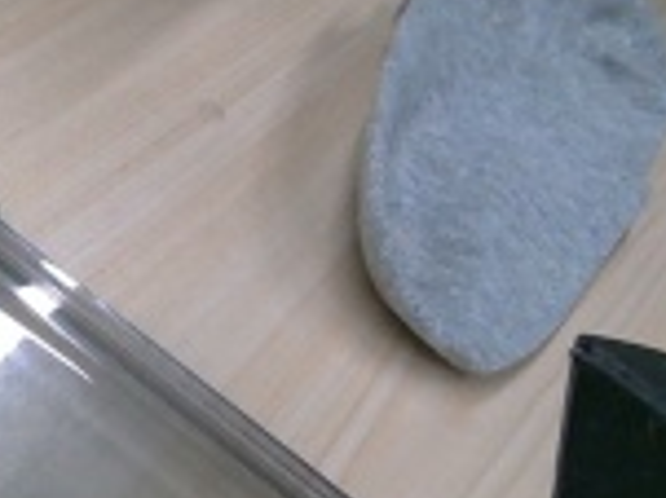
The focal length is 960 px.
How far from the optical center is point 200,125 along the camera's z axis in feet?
0.69

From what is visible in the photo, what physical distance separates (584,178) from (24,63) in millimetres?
136

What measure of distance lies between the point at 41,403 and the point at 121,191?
0.173 feet

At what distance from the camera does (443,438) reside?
185 millimetres

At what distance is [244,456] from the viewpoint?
16.0 cm

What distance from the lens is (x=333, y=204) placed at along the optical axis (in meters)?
0.21

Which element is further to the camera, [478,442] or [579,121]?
[579,121]

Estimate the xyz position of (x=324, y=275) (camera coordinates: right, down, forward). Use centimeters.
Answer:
(-0.2, 0.6, 19.7)

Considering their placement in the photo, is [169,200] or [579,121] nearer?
[169,200]

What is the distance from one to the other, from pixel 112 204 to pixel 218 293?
27mm

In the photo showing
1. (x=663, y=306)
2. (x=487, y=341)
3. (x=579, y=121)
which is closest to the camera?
(x=487, y=341)

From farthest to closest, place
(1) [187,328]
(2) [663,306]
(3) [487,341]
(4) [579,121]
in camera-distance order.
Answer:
(4) [579,121] → (2) [663,306] → (3) [487,341] → (1) [187,328]

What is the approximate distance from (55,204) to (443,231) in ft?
0.28

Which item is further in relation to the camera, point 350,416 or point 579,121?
point 579,121

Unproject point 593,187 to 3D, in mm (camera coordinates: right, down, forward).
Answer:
(61, -14, 248)

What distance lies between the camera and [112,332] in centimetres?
16.4

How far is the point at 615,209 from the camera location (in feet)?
0.80

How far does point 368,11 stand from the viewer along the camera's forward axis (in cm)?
26.3

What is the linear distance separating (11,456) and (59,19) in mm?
109

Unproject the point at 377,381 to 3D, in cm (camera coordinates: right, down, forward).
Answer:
(0.8, 2.5, 18.6)

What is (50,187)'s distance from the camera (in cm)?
18.0

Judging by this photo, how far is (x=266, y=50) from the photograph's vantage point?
235mm
